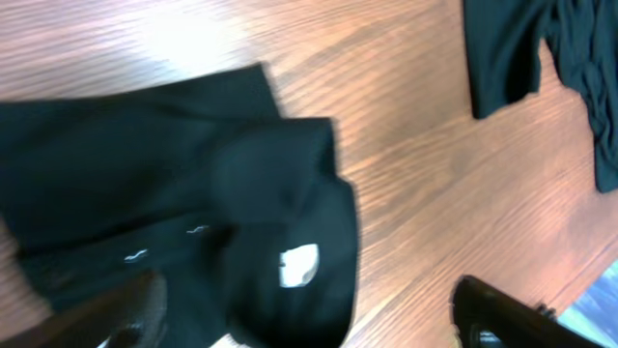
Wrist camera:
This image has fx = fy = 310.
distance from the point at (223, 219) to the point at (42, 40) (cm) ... 15.9
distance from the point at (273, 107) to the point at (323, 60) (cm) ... 6.4
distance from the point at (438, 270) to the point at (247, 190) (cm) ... 29.0
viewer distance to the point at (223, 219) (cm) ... 21.3
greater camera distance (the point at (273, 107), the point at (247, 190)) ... point at (273, 107)
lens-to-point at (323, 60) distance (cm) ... 27.8
